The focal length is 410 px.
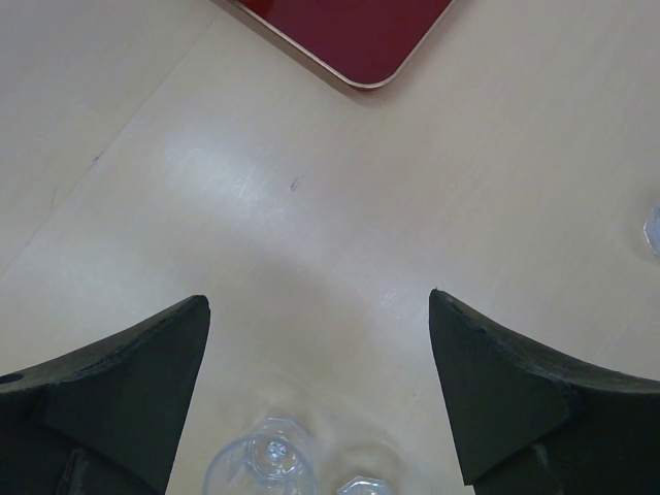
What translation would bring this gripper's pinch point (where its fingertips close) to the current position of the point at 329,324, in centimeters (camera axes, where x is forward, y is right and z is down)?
(15.2, 0.3, 3.5)

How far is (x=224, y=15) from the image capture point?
1.082 feet

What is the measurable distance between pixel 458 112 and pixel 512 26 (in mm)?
87

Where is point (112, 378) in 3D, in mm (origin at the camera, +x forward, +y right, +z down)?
(84, -46, 27)

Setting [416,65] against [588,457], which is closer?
[588,457]

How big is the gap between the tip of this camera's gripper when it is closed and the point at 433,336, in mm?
43

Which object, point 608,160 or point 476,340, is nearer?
point 476,340

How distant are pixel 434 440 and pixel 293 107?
0.27 m

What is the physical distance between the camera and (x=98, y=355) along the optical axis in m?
0.09

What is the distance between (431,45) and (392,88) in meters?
0.05

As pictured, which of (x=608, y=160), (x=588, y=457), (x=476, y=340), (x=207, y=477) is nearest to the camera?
(x=588, y=457)

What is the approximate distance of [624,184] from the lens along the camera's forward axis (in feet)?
1.02

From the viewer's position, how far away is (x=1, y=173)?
0.32m

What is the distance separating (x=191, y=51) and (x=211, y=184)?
113 millimetres

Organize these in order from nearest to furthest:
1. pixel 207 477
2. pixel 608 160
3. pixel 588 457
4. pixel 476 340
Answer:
pixel 588 457
pixel 476 340
pixel 207 477
pixel 608 160

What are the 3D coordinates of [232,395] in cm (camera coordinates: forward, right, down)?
(29.6, -7.3, 10.6)

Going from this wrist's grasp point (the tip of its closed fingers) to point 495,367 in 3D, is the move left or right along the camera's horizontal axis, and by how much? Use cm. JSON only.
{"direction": "right", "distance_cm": 4.1}

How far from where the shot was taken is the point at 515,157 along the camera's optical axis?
1.031 ft

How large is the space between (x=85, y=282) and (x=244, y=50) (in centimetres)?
22.0

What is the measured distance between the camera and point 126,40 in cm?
32.9

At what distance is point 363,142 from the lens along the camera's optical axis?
0.32 meters

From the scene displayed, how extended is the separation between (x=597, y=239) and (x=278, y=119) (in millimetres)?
261

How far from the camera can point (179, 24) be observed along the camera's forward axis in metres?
0.33

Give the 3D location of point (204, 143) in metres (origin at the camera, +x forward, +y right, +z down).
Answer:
(0.318, -0.100, -0.083)

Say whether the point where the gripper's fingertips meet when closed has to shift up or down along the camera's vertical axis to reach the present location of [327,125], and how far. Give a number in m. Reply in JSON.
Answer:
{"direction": "up", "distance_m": 0.117}

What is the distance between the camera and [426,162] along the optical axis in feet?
1.03

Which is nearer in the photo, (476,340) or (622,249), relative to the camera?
(476,340)
